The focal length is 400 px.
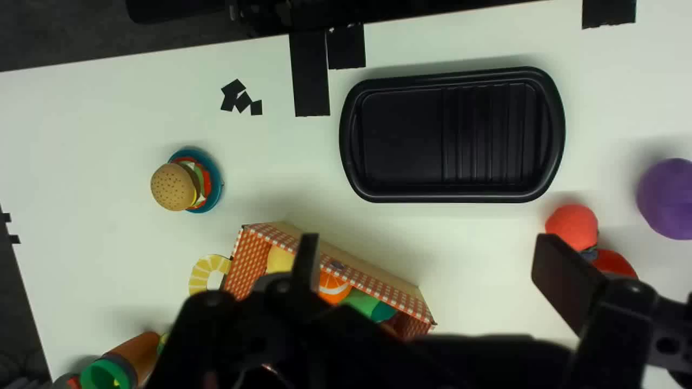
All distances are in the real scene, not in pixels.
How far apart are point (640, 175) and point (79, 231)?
2.780 feet

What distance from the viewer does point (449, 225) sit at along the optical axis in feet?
1.742

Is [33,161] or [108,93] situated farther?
[33,161]

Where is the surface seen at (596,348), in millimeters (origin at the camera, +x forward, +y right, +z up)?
(83, 52, -32)

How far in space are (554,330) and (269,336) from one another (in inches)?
21.14

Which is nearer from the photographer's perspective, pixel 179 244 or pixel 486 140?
pixel 486 140

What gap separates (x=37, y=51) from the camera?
1534 millimetres

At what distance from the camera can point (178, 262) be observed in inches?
26.12

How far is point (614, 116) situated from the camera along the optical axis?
0.445 m

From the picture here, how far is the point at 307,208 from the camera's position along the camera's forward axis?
1.897 feet

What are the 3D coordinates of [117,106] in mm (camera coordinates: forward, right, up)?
(606, -351, 136)

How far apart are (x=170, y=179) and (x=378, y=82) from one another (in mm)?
309

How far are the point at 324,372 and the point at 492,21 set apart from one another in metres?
0.459

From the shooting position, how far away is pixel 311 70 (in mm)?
519

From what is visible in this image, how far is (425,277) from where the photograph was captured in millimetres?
562

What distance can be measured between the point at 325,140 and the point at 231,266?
0.207 m

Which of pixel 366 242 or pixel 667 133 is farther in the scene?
pixel 366 242

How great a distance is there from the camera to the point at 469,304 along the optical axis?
1.825 feet

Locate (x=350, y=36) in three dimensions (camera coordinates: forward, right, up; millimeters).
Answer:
(494, 3, 198)

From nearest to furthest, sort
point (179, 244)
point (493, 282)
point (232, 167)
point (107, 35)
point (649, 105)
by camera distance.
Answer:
point (649, 105), point (493, 282), point (232, 167), point (179, 244), point (107, 35)

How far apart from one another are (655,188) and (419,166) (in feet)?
0.815

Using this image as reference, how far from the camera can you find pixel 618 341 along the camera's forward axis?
0.279 ft

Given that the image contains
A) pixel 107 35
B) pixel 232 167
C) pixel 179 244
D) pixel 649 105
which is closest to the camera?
pixel 649 105
